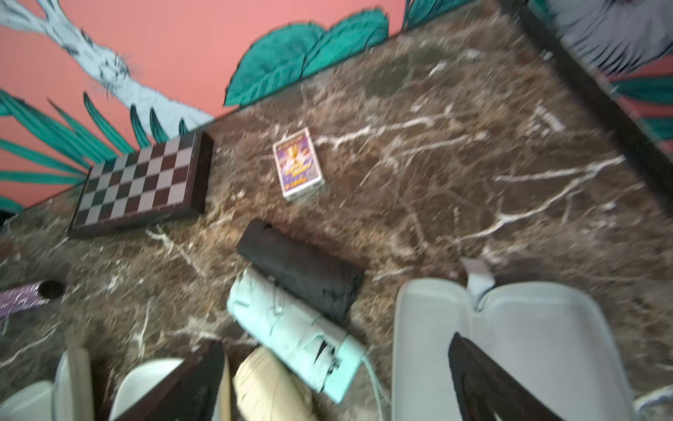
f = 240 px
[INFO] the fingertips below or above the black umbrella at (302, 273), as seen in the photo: below
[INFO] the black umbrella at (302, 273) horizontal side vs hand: left
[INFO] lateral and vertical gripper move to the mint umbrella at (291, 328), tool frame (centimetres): left 4.9, then down 11.9
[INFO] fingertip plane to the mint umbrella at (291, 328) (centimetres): 10.9
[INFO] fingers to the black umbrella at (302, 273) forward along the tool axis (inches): 5.8
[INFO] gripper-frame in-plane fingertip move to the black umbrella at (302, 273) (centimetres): left 4.0, then down 8.2
